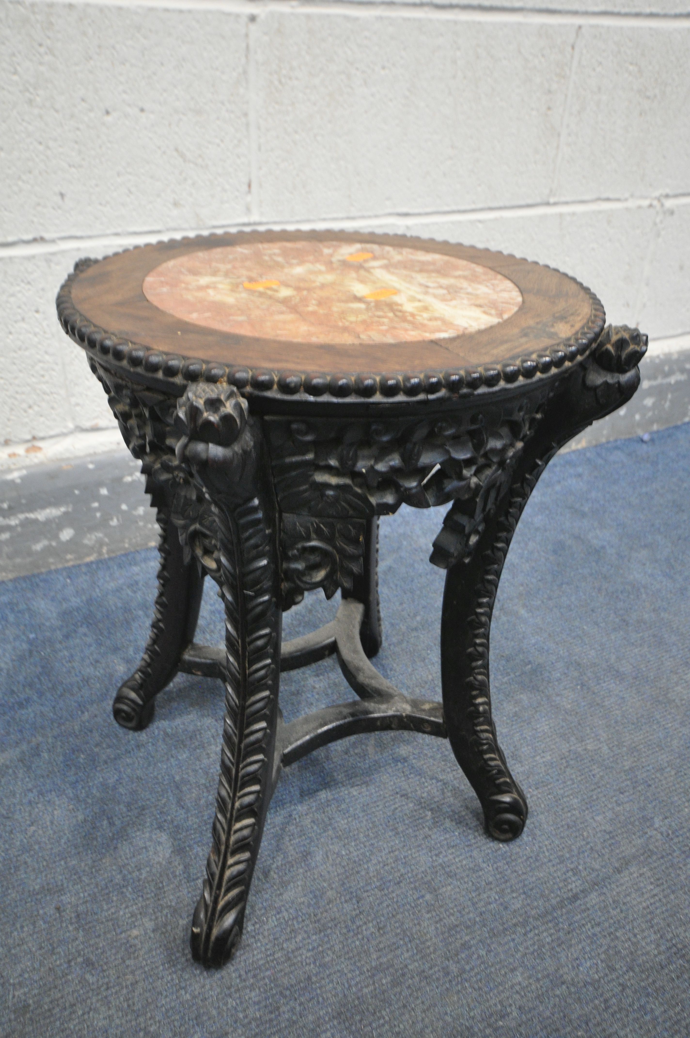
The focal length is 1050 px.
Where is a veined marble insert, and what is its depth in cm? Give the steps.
Location: (331, 294)
Edge pixels: (144, 285), (521, 300)
Size in the image = √((521 − 144)² + (300 − 285)²) = 377 px
Physical size ≈ 29.5 cm
Distance = focal length × physical size ÷ size in the image = 1050 × 29.5 ÷ 377 = 82.2 cm
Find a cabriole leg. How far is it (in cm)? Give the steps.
Location: (244, 651)
Edge pixels: (232, 389), (232, 954)
Size in the image = 954 − 389 = 565 px
Physical size ≈ 42.1 cm
Distance = focal length × physical size ÷ size in the image = 1050 × 42.1 ÷ 565 = 78.2 cm
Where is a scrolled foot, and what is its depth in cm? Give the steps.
Location: (218, 936)
Edge pixels: (207, 965), (242, 900)
Size in the image = √((242 − 207)² + (965 − 900)²) = 74 px
Physical size ≈ 5.8 cm
Distance = focal length × physical size ÷ size in the image = 1050 × 5.8 ÷ 74 = 82.3 cm
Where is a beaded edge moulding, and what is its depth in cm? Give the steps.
Location: (318, 381)
Edge pixels: (73, 339), (576, 360)
Size in the image = √((576 − 73)² + (360 − 339)²) = 503 px
Physical size ≈ 32.2 cm
Distance = focal length × physical size ÷ size in the image = 1050 × 32.2 ÷ 503 = 67.2 cm
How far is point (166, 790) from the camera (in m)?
0.982
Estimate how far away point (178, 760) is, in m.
1.018
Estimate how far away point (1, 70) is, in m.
1.052
